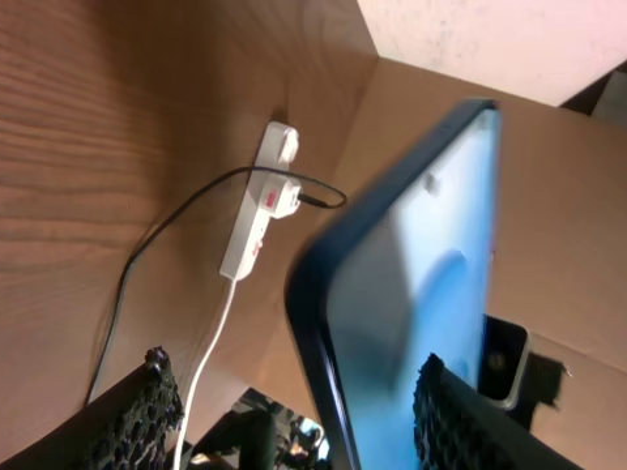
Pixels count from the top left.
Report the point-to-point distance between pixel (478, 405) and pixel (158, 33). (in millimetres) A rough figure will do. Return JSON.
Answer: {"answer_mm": 296}
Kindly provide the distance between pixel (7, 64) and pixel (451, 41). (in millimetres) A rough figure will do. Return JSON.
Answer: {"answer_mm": 630}
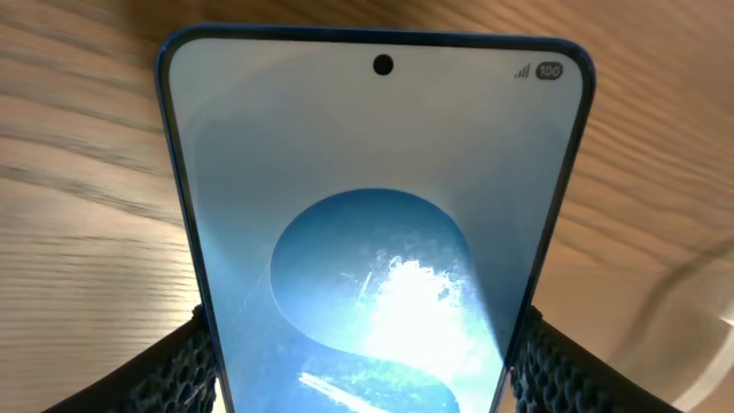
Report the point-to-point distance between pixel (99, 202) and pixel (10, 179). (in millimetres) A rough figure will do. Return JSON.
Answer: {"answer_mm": 23}
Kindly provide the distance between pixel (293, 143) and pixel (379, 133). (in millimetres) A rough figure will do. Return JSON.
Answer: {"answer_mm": 15}
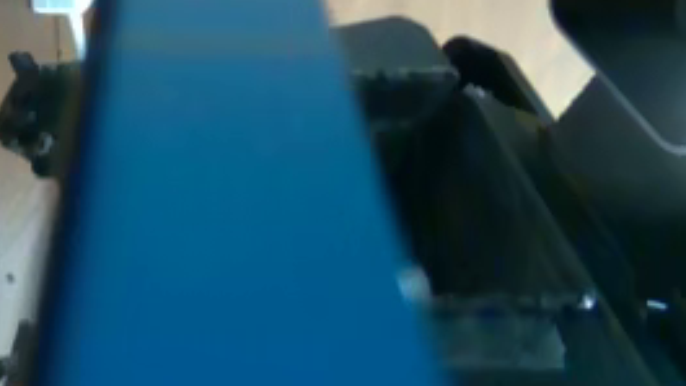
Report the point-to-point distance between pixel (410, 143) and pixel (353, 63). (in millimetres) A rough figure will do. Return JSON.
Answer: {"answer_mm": 21}
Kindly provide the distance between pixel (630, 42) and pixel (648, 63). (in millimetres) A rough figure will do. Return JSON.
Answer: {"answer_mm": 5}
